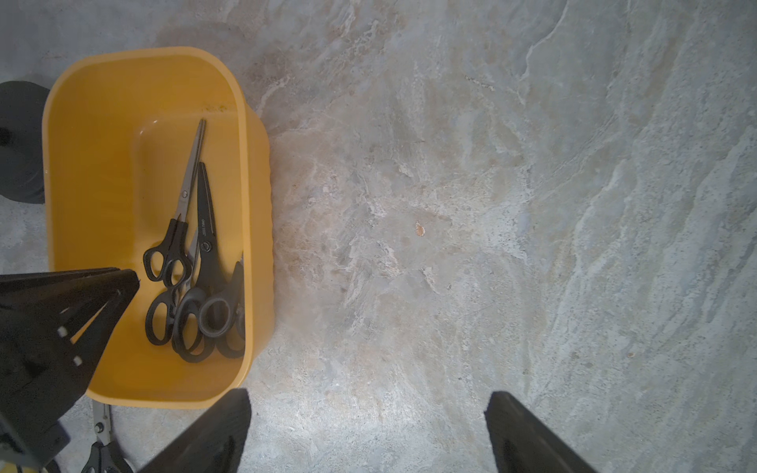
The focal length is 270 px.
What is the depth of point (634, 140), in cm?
22.0
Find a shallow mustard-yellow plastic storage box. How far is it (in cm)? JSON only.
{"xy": [127, 105], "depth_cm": 23.1}
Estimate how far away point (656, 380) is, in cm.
22.5
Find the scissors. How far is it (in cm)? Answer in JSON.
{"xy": [166, 298], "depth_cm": 26.5}
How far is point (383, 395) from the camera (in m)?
0.25
